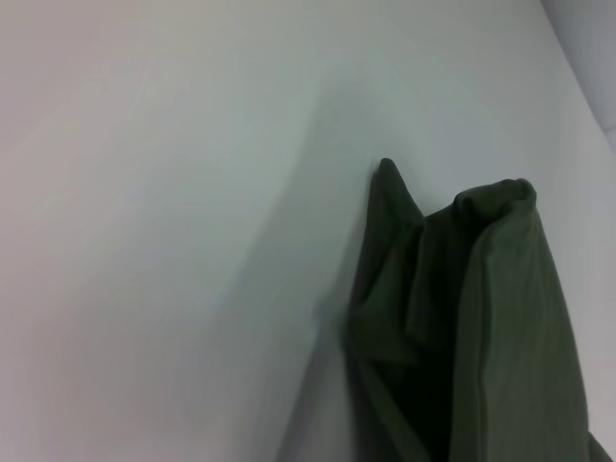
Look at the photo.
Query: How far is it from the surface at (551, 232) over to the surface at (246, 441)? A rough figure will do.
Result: 0.44 meters
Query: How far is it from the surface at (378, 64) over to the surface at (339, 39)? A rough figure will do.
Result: 0.04 meters
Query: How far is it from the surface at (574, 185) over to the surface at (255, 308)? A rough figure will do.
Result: 0.58 meters
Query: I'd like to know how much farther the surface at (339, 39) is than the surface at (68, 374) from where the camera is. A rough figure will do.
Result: 0.17 meters
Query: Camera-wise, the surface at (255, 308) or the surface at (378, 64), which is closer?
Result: the surface at (255, 308)
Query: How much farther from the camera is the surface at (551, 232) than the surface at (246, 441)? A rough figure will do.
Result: 0.36 meters
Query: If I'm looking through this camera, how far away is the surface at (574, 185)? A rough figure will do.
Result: 0.68 meters
